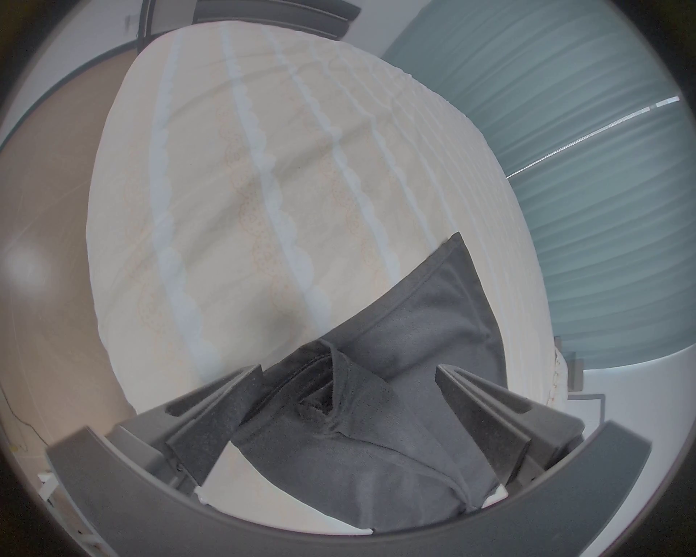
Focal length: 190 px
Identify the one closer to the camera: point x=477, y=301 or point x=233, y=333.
point x=233, y=333
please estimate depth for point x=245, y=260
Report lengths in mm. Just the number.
108
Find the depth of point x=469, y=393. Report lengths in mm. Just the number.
60
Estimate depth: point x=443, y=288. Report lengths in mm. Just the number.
189
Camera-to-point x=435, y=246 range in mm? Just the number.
207
